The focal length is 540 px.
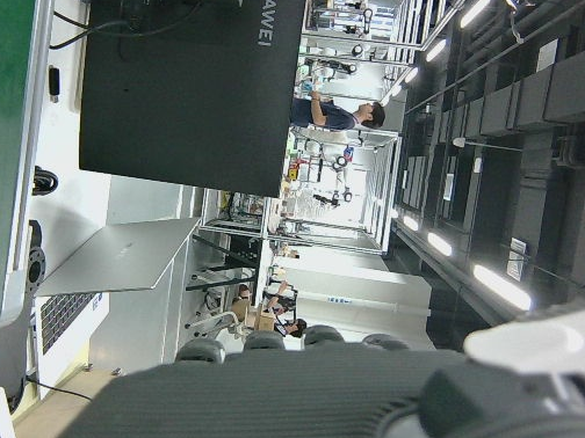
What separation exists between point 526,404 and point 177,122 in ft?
2.567

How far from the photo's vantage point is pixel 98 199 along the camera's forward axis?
3.316ft

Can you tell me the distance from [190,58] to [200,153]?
141 millimetres

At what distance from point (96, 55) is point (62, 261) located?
35.3 centimetres

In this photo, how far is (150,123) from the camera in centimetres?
81.4

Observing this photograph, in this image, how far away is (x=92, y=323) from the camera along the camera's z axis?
1.092 metres

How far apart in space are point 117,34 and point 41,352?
54.4cm

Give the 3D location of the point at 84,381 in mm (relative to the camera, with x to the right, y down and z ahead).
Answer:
(-404, 316, 1043)

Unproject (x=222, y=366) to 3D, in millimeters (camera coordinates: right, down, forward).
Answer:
(-14, 29, 107)

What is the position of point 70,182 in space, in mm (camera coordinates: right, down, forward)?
(-371, -61, 889)

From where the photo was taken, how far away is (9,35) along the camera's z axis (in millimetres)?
320

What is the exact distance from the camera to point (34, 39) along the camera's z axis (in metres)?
0.344

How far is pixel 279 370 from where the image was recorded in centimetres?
10.4

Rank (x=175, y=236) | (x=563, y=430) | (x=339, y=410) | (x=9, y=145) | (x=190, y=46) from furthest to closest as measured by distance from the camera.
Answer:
(x=175, y=236) > (x=190, y=46) > (x=9, y=145) > (x=339, y=410) > (x=563, y=430)

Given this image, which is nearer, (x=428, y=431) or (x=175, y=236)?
(x=428, y=431)

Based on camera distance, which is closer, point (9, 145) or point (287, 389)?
point (287, 389)

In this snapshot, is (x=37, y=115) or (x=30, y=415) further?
(x=30, y=415)

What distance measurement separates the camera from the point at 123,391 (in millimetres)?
97

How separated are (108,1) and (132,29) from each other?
2.32 inches

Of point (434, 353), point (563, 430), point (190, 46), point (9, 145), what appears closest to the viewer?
point (563, 430)

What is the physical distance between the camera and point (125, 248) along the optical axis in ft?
3.108

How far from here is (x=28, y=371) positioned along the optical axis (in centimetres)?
89.7

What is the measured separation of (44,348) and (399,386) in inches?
37.56
